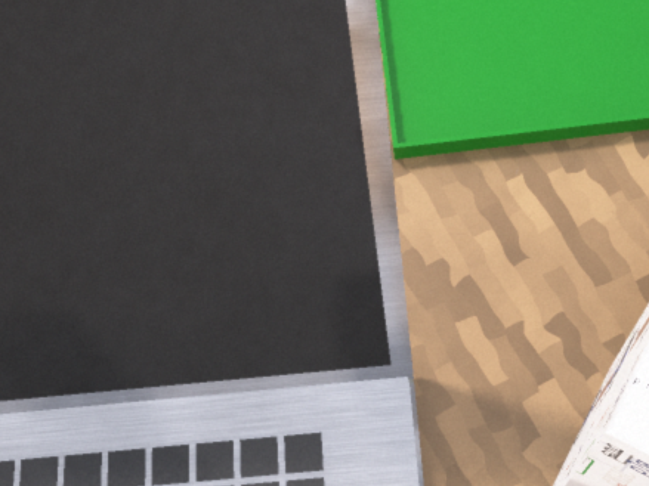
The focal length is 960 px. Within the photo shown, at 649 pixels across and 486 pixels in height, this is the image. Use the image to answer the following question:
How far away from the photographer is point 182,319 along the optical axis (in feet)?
1.275

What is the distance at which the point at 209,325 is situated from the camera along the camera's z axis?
391 mm

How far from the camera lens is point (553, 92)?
47.2 cm

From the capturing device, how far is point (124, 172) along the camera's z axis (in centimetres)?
33.7

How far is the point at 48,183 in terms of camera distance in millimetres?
340

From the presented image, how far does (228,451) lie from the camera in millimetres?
411

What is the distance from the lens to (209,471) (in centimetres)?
40.9

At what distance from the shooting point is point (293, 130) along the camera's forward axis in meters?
0.325
